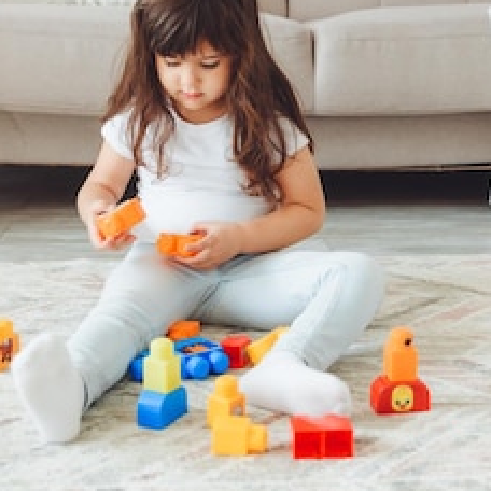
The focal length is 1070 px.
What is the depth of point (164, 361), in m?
1.138
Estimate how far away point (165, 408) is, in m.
1.112
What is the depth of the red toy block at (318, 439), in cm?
103.1
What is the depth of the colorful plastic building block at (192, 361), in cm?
129.8
